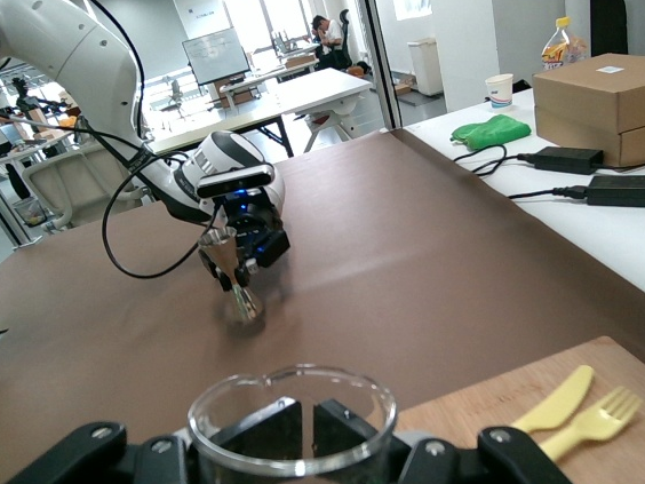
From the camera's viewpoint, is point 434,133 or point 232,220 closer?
point 232,220

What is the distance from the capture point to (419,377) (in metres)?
0.444

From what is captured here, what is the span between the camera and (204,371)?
558 mm

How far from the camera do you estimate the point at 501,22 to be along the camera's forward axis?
2.358 meters

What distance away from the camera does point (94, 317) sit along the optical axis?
0.780 m

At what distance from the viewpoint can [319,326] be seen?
0.570 meters

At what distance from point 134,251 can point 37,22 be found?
19.78 inches

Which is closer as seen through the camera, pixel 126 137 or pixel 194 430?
pixel 194 430

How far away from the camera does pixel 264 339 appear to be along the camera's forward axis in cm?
57.9

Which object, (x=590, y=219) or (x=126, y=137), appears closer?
(x=590, y=219)

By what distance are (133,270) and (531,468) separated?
936 mm

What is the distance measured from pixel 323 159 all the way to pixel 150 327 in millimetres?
718

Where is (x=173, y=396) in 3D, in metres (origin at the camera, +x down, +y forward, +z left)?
(0.184, 0.530, 0.177)

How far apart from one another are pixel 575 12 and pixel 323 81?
4.861 ft

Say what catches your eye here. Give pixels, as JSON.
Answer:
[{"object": "beaker", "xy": [291, 422]}]

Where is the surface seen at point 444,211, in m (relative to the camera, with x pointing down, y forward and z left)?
(-0.053, 0.757, -0.211)

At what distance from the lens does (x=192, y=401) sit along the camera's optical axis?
1.686ft

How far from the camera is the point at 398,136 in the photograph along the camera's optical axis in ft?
4.056
